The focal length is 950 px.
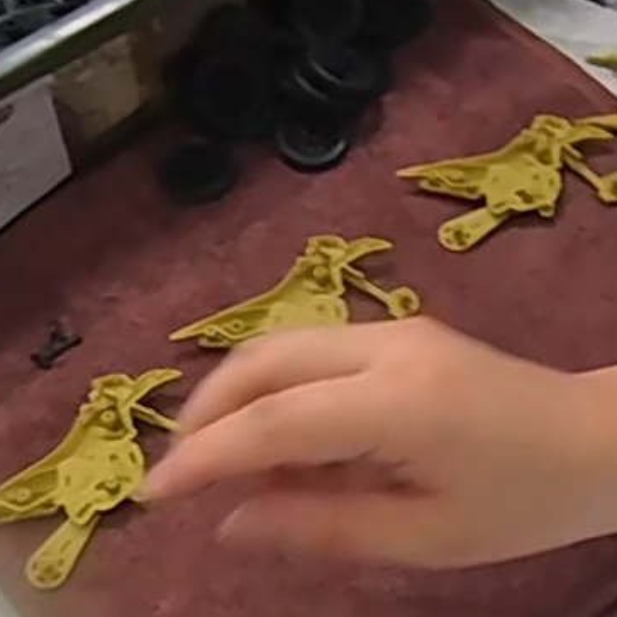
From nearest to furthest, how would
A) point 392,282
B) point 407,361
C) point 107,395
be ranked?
point 407,361
point 107,395
point 392,282

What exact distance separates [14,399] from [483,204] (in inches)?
9.53

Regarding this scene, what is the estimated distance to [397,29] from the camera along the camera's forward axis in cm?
52.9

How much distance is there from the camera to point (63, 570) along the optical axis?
384 millimetres

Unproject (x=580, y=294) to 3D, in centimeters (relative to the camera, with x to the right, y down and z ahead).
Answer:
(12.9, -0.7, 45.3)

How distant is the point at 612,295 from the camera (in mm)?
454

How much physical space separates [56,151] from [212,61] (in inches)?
3.63

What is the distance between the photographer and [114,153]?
49.4 centimetres

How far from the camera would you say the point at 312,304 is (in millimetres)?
445

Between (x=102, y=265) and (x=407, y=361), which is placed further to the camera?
(x=102, y=265)

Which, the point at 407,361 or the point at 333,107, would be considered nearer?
the point at 407,361

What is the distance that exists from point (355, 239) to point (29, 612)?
0.718 feet

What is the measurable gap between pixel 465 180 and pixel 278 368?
24.3 centimetres

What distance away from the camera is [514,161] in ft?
1.59

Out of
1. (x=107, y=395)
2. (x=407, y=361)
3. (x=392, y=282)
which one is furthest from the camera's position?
(x=392, y=282)

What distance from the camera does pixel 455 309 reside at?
45.2 cm

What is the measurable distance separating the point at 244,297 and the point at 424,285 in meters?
0.09

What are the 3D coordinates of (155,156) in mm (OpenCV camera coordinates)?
(-79, -78, 494)

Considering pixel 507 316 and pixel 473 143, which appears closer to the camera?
pixel 507 316

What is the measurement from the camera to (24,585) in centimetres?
38.3

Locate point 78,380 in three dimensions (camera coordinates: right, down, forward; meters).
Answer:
(-0.102, 0.032, 0.424)

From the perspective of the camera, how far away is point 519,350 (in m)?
0.45

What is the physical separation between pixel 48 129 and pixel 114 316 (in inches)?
3.61
